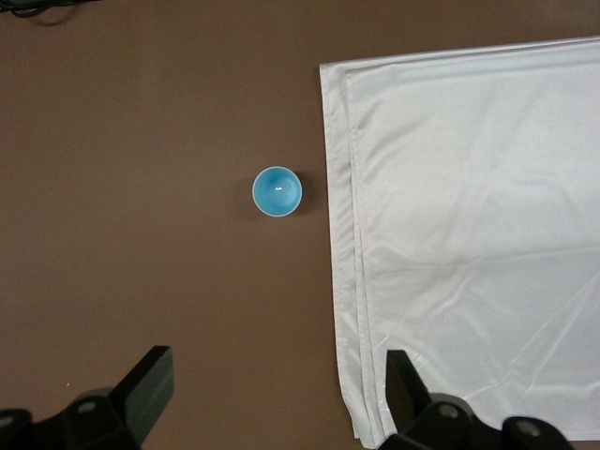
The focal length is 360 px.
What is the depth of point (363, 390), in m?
0.666
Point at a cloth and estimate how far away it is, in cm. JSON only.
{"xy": [463, 152], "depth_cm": 61.8}
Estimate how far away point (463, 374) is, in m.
0.656
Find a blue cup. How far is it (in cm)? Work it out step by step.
Position in the image: (277, 187)
Edge pixels: (277, 166), (277, 217)
Size in pixels = 217 − 166 = 51 px
True size ≈ 8.5 cm
Depth = focal length × true size / size in pixels = 360 × 8.5 / 51 = 60.0 cm
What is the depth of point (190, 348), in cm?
67.5
